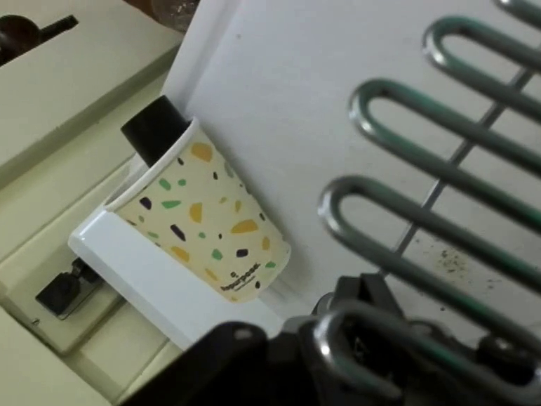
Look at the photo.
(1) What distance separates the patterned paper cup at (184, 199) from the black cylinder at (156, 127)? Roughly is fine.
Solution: 55 millimeters
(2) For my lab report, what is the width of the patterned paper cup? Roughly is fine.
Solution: 65 millimeters
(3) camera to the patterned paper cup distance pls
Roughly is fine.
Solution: 307 millimeters
